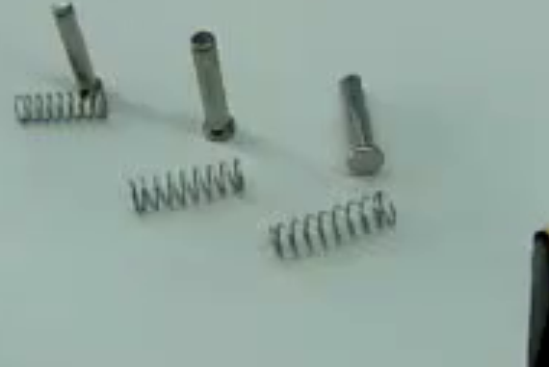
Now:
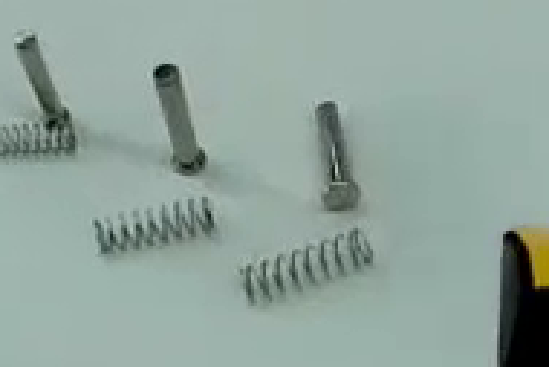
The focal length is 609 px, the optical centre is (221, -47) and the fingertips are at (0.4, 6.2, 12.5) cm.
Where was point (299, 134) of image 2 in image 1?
[325, 104]
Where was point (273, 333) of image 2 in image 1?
[297, 296]
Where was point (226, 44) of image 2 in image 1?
[253, 20]
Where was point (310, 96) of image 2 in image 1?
[334, 70]
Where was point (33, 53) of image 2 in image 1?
[70, 22]
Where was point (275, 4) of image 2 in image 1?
out of view
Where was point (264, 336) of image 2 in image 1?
[288, 299]
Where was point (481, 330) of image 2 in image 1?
[508, 320]
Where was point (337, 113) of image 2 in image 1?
[361, 86]
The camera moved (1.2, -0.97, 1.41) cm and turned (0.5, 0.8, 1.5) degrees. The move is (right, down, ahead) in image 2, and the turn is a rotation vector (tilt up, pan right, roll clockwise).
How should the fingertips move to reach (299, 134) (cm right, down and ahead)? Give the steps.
Same point in image 1: (325, 104)
Lens distortion: too large to triangulate
Depth ≈ 28.7 cm
Right of the camera ≈ 3.8 cm
Down from the camera ≈ 8.8 cm
Offset = (right, down, depth) - fingertips = (3.8, 8.8, 28.7) - (0.4, 6.2, 12.5) = (3.4, 2.6, 16.2) cm
Between the fingers? no
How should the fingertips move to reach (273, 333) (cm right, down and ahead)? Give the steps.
Same point in image 1: (297, 296)
Lens distortion: too large to triangulate
Depth ≈ 19.5 cm
Right of the camera ≈ 1.9 cm
Down from the camera ≈ 14.2 cm
Offset = (right, down, depth) - fingertips = (1.9, 14.2, 19.5) - (0.4, 6.2, 12.5) = (1.5, 8.0, 7.0) cm
Between the fingers? no
